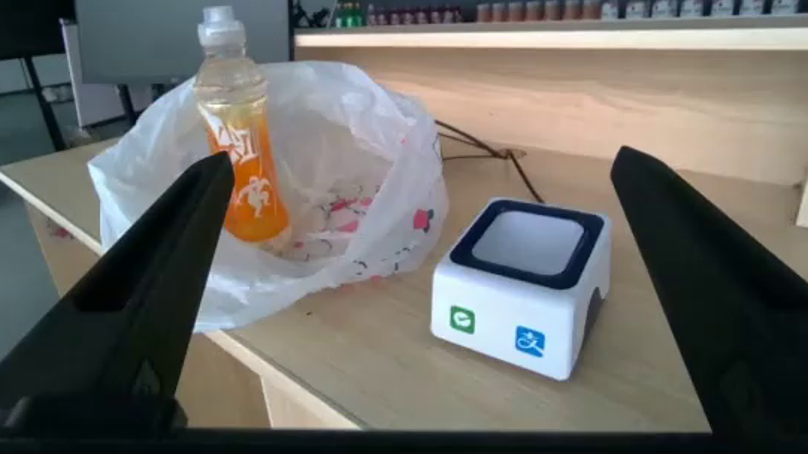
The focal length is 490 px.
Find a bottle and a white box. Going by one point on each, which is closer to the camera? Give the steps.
Bottle: at (232, 82), depth ~ 42.9 cm
White box: at (520, 277), depth ~ 31.9 cm
Compare the depths: 31.9 < 42.9
Answer: white box
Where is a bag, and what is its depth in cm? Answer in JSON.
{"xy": [354, 139], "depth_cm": 56.2}
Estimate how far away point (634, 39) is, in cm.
47.1
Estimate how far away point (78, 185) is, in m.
0.73
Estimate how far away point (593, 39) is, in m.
0.50
